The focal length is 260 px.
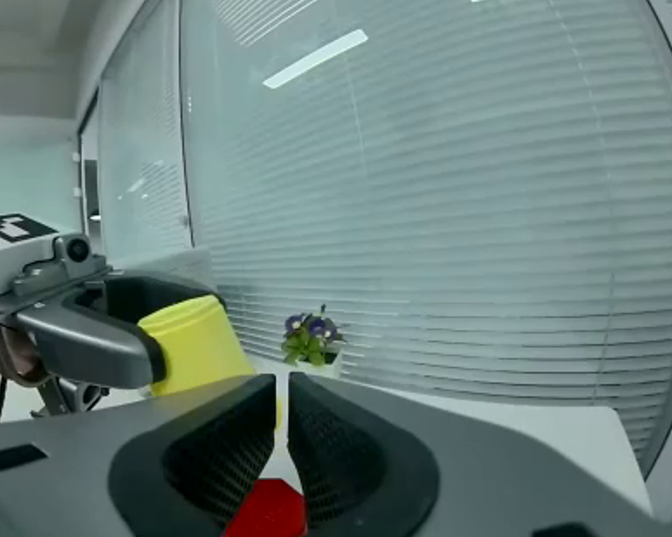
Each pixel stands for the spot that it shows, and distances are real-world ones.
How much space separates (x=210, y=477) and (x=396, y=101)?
1.585 feet

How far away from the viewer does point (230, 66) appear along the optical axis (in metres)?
0.522

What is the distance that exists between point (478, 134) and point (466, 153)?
0.109 ft

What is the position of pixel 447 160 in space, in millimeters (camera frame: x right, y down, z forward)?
(172, -157, 372)

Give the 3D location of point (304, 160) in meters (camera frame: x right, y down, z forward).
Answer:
(-0.057, -0.211, 0.486)

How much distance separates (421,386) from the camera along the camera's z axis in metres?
0.450

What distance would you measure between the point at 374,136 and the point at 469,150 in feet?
0.506

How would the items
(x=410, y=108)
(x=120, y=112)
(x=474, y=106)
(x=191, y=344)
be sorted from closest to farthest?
(x=191, y=344) → (x=474, y=106) → (x=410, y=108) → (x=120, y=112)

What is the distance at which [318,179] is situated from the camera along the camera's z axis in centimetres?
48.0

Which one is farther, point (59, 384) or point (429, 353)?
point (429, 353)

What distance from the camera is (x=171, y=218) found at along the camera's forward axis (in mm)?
740

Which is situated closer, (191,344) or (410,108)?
(191,344)

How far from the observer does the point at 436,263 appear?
1.351ft

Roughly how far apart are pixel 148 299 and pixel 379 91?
452mm

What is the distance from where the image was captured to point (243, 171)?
564mm

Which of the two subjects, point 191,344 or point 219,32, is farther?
point 219,32

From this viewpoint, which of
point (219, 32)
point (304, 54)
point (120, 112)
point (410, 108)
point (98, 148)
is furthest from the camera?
point (98, 148)

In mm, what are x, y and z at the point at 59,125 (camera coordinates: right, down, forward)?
(-2392, -1239, 1319)

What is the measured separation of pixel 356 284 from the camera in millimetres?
485

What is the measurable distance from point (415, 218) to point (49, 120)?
116.94 inches

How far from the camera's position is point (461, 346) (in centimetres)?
41.6

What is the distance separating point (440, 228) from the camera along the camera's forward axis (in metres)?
0.399

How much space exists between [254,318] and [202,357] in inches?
21.82
